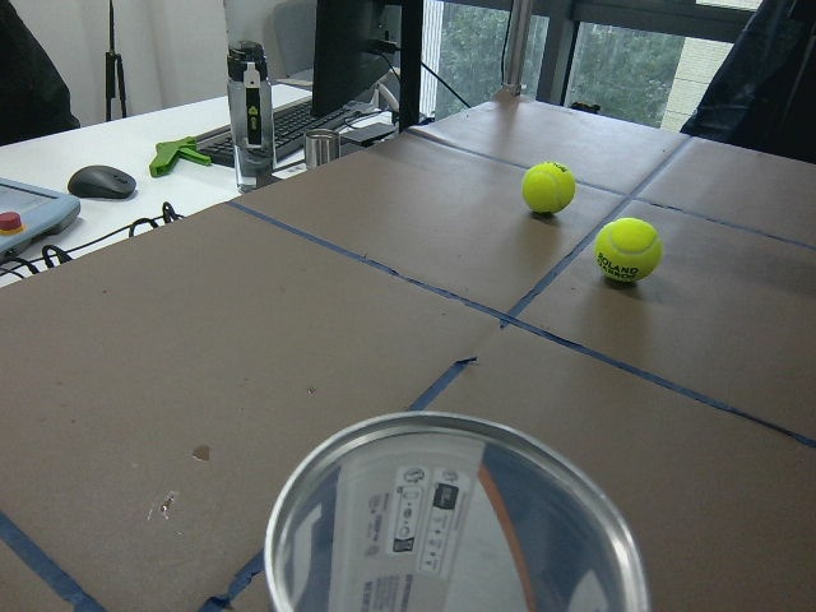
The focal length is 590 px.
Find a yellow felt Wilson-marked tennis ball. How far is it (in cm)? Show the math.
Location: (627, 242)
Edge pixels: (596, 249), (661, 249)
Apparent span = 661 − 596 = 65 px
Real span ≈ 6.5 cm
Depth = focal length × real span / apparent span = 590 × 6.5 / 65 = 59.0 cm
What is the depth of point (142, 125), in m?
1.271
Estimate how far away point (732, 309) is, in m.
0.612
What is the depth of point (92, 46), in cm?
238.1
